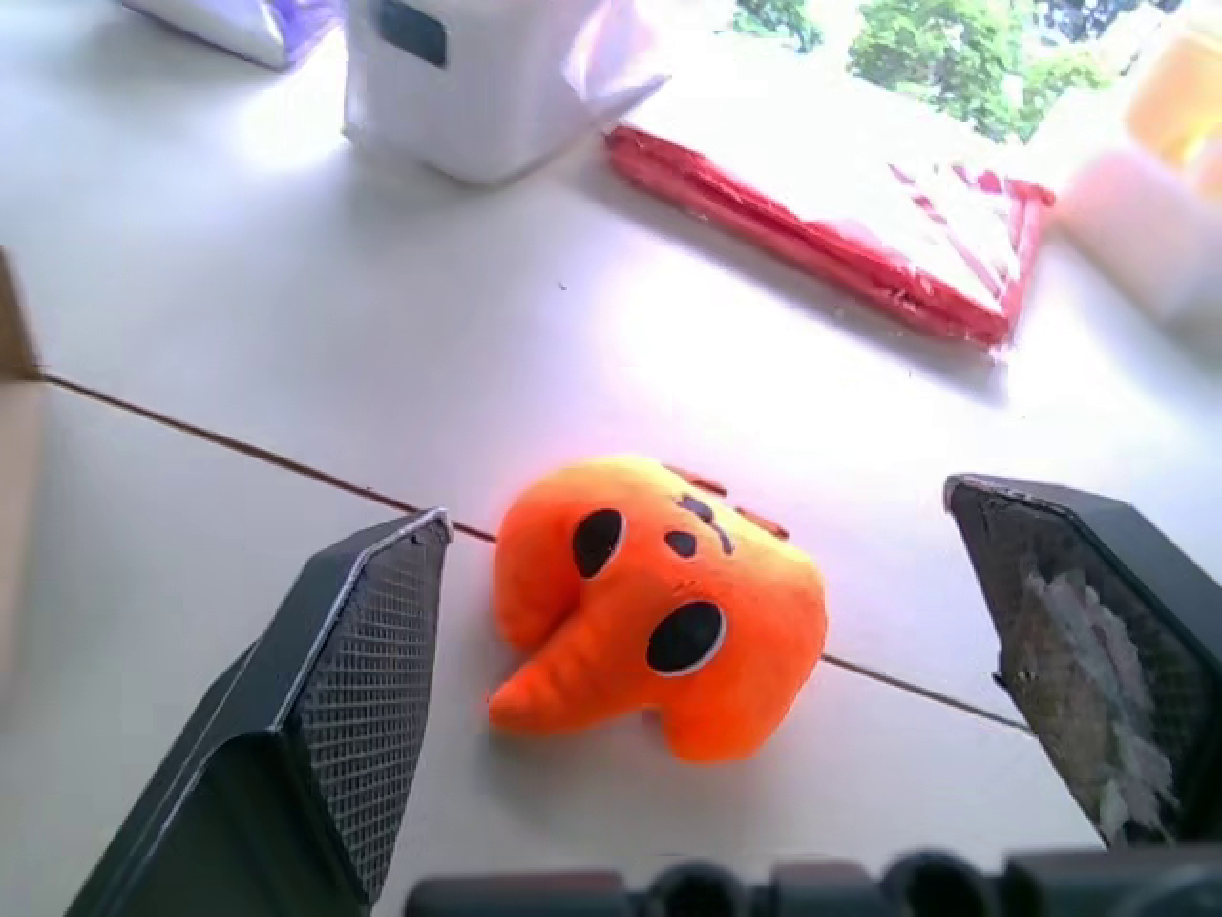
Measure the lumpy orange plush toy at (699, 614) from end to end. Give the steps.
True span ~ 8.5 cm
Edge pixels: (494, 581), (824, 635)
Span in the image = sqrt((824 - 494)**2 + (635 - 581)**2) = 334 px
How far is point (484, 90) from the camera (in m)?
0.291
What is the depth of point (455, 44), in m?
0.280
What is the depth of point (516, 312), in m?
0.290
